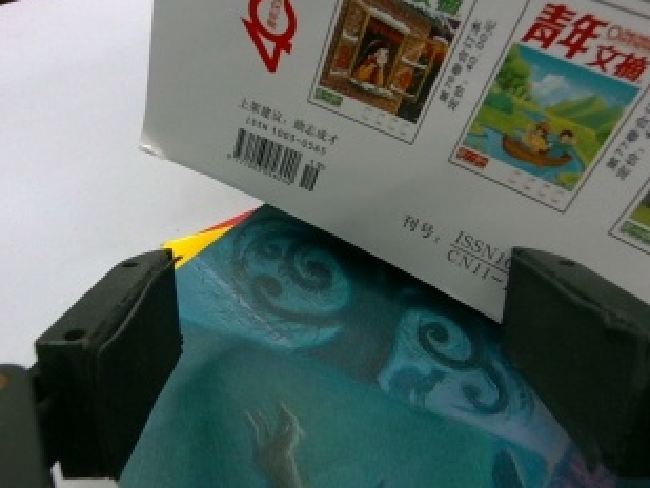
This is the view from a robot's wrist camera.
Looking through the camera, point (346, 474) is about 94 millimeters away.
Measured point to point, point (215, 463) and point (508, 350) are 67 millimeters apart.
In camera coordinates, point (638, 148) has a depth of 92 millimeters.
